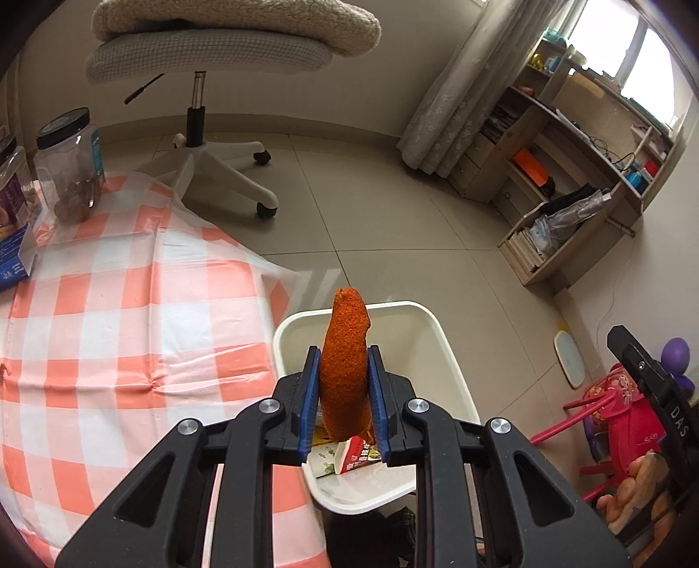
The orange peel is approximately 2.0 centimetres in width.
